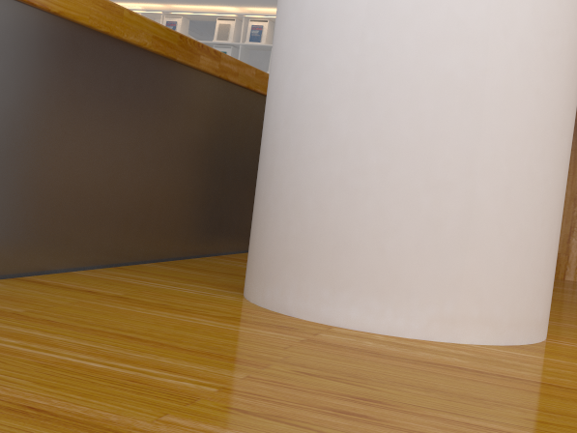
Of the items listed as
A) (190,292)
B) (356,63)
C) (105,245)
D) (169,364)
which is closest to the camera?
(169,364)

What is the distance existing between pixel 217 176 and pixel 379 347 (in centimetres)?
88

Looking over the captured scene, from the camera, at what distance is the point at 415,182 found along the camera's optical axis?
1.03 m

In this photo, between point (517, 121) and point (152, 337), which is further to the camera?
point (517, 121)

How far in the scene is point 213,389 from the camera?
672mm

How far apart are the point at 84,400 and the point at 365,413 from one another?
214mm

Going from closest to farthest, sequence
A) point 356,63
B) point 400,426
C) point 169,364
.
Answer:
point 400,426 → point 169,364 → point 356,63

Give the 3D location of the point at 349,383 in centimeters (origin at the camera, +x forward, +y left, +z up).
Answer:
(76, -5, -15)

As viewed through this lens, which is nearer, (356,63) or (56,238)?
(356,63)

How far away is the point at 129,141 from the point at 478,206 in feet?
2.02

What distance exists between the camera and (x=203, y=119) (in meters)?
1.66

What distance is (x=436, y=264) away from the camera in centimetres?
104

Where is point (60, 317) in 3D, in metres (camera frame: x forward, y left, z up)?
(0.89, 0.24, -0.11)

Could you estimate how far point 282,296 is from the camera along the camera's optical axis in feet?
3.63

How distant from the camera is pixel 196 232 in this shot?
1698mm

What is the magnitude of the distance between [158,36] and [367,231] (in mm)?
591

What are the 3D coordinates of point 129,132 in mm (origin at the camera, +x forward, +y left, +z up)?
(1393, 262, 137)

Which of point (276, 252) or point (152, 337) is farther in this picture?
point (276, 252)

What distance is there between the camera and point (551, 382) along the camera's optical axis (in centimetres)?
88

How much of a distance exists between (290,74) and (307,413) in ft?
1.94

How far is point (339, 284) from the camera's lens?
41.6 inches

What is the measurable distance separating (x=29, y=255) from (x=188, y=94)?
1.74ft

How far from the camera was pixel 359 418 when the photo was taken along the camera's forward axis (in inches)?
25.4
